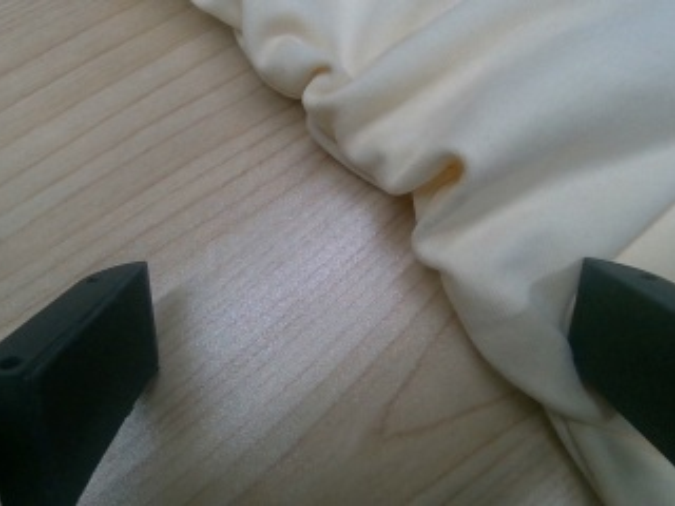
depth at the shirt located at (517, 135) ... 8.8 cm
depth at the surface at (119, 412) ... 7.3 cm
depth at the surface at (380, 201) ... 11.3 cm
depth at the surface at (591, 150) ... 9.2 cm
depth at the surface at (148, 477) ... 9.1 cm
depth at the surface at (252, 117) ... 11.9 cm
